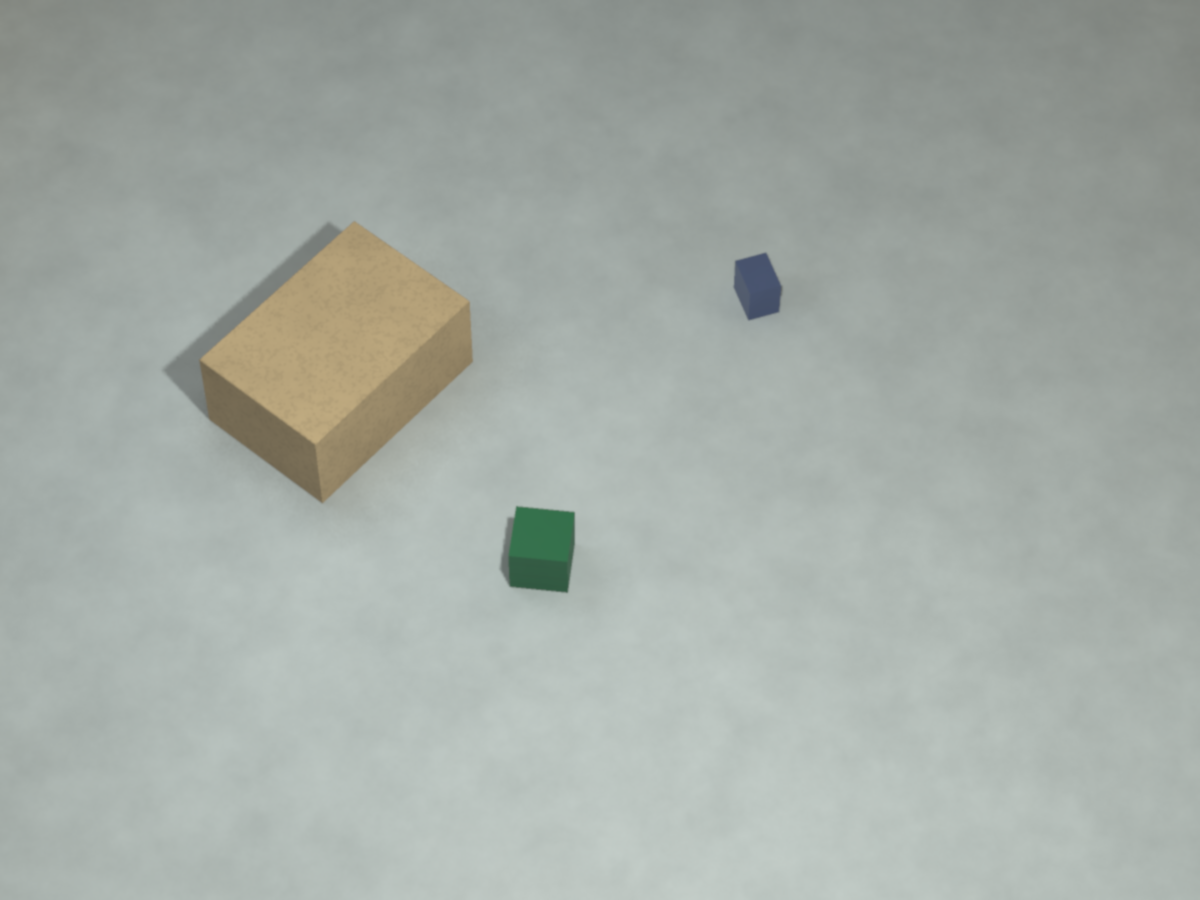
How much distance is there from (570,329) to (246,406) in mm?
321

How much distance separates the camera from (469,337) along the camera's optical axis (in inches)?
119.01

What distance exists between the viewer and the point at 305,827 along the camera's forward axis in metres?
2.797

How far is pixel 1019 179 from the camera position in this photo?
3176mm

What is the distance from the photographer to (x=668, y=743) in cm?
284.1

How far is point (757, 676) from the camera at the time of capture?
2.877 metres

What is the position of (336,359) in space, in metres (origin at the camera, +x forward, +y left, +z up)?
(2.945, 0.230, 0.079)

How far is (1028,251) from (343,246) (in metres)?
0.636

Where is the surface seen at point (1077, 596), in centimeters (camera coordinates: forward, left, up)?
(292.1, -41.3, -12.7)

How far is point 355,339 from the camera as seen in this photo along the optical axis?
2957 mm

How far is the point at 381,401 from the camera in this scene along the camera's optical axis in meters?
2.952

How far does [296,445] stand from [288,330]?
10.8 cm

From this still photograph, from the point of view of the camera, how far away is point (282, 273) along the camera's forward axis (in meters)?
3.114

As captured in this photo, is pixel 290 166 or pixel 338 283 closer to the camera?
pixel 338 283

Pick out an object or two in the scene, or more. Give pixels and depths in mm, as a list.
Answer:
- block [757,286]: 3055 mm
- box [337,361]: 2944 mm

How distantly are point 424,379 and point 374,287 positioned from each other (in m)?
0.093

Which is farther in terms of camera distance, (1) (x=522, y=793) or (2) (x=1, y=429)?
(2) (x=1, y=429)
